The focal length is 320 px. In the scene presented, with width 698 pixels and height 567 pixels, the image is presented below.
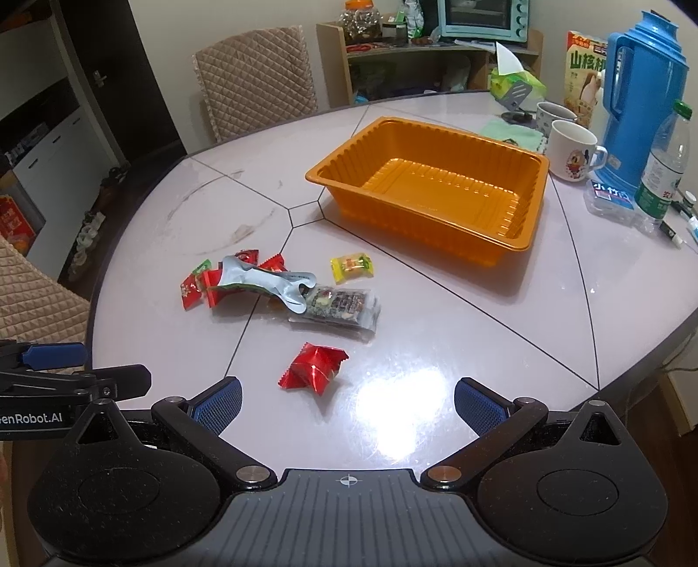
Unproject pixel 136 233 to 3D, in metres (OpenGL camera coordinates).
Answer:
(-0.385, 0.123, -0.492)

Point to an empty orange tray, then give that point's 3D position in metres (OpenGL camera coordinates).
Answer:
[534,218], at (0.196, 0.088, -0.296)

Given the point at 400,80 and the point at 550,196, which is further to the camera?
the point at 400,80

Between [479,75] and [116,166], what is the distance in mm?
3089

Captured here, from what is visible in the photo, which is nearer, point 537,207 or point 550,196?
point 537,207

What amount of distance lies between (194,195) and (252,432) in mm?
445

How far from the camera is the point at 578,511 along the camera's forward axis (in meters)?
0.038

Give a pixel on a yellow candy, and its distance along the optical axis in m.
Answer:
[351,267], 0.357 m

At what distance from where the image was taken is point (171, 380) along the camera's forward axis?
1.040 feet

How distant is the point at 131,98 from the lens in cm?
197.9

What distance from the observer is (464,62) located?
103.5 cm

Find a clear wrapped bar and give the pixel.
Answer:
[342, 305]

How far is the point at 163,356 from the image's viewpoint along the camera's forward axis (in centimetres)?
33.6

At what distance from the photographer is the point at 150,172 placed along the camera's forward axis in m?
2.237

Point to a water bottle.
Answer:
(665, 174)

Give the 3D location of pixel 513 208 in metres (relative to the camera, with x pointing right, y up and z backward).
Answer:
(0.227, 0.128, -0.396)

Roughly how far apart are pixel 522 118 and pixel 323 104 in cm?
107.7

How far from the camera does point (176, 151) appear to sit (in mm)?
2359

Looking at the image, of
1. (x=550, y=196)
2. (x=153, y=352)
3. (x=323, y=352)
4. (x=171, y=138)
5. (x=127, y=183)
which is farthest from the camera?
(x=171, y=138)

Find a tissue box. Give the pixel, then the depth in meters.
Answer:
(501, 81), 0.589 meters

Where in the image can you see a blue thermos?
(641,100)

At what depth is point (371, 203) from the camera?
371 mm

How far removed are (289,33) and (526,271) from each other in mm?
1170
